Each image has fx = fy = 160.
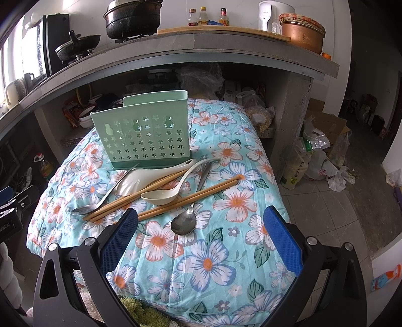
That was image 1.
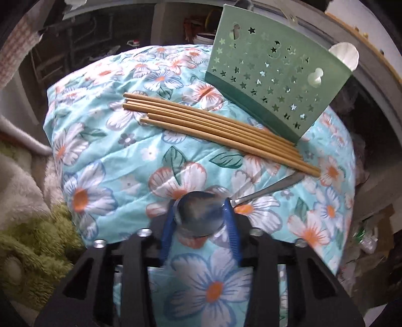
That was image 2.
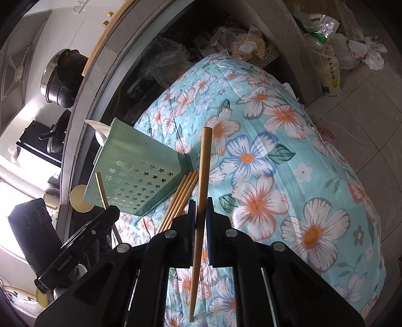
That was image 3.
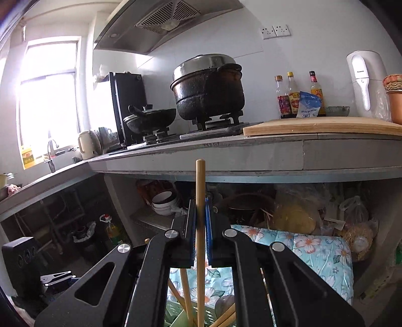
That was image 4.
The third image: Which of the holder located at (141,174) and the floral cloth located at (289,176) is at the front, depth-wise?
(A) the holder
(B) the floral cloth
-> B
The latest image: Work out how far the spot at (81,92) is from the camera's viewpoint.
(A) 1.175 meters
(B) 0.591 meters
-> A
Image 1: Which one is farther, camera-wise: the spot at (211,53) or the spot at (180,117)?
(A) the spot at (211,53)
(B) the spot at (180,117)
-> A
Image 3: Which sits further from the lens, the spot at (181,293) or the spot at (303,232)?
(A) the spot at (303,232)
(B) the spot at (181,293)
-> B
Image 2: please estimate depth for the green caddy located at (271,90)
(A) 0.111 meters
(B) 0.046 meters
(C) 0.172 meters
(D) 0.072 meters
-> C
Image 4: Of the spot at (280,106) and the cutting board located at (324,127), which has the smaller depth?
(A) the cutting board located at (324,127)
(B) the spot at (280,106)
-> A
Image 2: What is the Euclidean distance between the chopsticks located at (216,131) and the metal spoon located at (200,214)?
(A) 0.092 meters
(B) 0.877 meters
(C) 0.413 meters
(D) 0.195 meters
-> A
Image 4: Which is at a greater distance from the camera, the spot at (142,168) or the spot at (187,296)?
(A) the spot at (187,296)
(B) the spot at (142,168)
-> B
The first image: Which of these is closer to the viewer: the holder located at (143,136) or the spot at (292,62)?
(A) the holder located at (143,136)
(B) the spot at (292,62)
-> A
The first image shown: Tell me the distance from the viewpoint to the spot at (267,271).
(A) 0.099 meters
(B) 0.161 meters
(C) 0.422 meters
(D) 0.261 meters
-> B
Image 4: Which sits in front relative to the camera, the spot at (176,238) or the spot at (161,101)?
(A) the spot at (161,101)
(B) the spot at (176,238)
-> B
